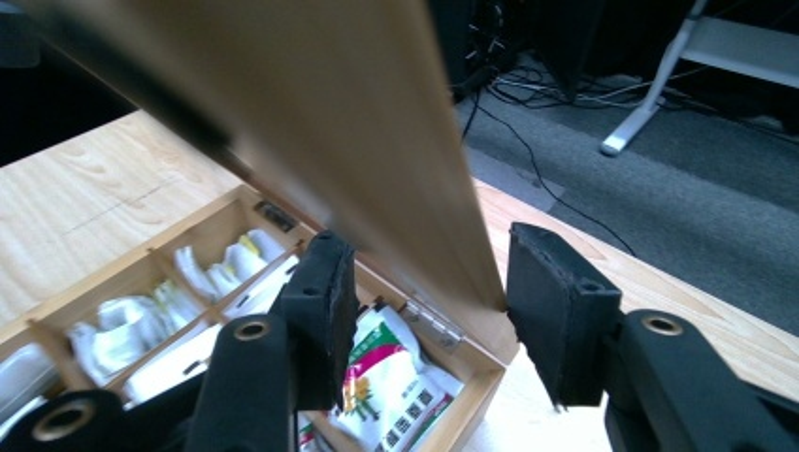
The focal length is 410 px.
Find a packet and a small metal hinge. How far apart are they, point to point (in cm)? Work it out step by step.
Packet: pixel (400, 390), depth ≈ 22.2 cm
Small metal hinge: pixel (423, 319), depth ≈ 23.5 cm
Gap in the image plane ≈ 3.8 cm
Depth gap = 23.5 - 22.2 = 1.3 cm
Distance = √(gap in the image plane² + depth gap²) = √(3.8² + 1.3²) = 4.0 cm
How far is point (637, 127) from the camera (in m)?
1.61
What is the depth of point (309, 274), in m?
0.08
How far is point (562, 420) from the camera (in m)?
0.27
